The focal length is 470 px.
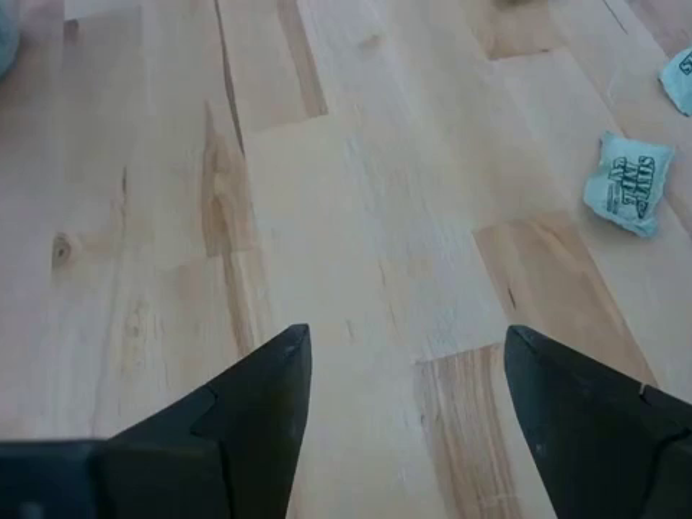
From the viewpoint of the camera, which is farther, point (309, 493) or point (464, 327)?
point (464, 327)

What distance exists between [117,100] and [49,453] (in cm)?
24.6

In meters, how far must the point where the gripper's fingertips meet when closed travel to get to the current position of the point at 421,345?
0.07

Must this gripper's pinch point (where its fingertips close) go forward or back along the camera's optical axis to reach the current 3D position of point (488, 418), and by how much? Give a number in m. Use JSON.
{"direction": "forward", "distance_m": 0.052}

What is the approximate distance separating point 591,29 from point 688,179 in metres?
0.10

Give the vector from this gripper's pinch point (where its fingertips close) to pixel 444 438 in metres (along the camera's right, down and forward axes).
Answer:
(0.019, 0.042, 0.050)

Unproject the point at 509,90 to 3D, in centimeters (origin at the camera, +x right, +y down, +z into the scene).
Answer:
(8.1, -8.4, 22.8)

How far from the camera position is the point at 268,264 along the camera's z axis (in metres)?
0.19

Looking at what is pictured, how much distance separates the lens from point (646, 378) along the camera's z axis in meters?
0.16

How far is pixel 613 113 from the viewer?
0.22 metres

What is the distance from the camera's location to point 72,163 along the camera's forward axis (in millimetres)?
225

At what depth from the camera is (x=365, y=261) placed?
0.629 ft

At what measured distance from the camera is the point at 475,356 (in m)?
0.17

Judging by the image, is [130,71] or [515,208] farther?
[130,71]

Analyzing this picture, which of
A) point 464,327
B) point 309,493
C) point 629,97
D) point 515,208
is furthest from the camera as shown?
point 629,97

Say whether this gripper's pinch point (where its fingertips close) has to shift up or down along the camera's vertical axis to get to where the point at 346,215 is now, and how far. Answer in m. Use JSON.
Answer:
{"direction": "up", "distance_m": 0.039}

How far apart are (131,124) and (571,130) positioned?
0.695 ft

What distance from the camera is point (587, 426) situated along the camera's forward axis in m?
0.07

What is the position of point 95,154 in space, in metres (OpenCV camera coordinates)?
(-0.119, -0.050, 0.226)

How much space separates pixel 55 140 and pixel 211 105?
7.7 cm

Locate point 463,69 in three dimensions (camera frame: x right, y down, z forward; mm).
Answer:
(60, -97, 236)

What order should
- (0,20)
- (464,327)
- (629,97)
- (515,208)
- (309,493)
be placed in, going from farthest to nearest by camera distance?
(0,20), (629,97), (515,208), (464,327), (309,493)

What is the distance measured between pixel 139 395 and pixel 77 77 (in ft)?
0.58

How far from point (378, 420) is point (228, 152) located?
0.456ft

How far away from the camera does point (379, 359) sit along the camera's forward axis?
0.17m

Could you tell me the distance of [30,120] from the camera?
23.9 centimetres

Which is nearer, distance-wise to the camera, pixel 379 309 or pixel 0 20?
pixel 379 309
